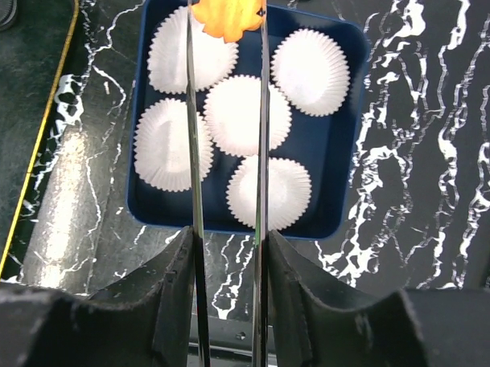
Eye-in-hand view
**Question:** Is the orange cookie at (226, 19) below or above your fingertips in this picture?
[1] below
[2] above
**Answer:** 2

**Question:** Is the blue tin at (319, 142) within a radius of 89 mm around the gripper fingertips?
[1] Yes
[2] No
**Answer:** 2

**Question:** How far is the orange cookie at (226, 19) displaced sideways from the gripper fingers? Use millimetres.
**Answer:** Left by 4 mm.

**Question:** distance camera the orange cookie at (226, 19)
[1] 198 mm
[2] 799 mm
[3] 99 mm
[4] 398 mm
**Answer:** 1

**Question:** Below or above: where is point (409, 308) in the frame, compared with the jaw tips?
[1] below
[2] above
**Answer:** 1

